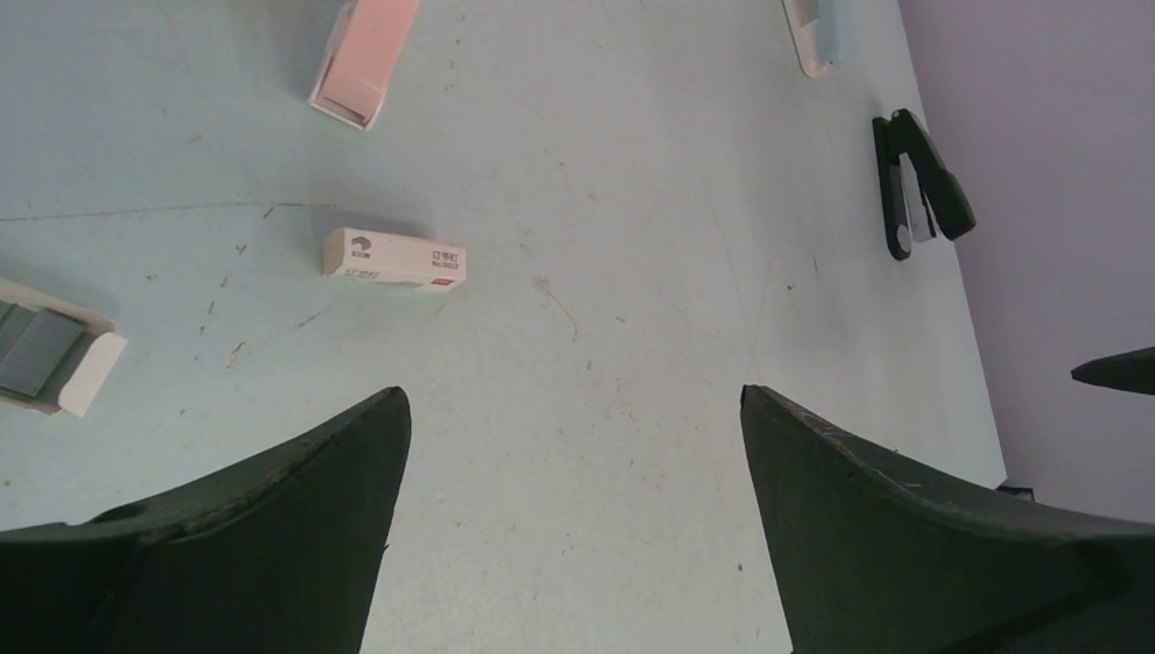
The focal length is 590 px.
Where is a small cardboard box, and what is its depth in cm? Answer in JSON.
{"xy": [379, 258], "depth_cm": 23.8}
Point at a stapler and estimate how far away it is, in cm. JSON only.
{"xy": [900, 135], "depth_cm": 58.9}
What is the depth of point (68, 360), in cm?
18.8
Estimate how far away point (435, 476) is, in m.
0.27
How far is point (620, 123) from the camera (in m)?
0.38
